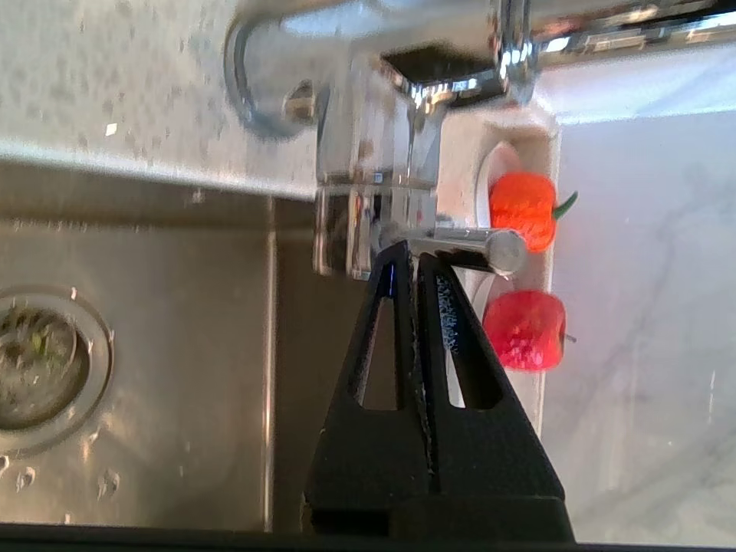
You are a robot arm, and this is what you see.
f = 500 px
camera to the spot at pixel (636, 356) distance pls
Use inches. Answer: 19 inches.
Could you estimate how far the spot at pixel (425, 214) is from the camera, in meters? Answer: About 0.20 meters.
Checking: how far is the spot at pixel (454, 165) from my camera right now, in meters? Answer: 0.44 meters from the camera.
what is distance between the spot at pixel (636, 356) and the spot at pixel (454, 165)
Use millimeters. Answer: I'd say 263 millimeters.
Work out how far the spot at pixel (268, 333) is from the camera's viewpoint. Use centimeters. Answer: The depth is 55 centimeters.
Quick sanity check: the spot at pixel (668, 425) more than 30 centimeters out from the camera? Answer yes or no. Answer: Yes.
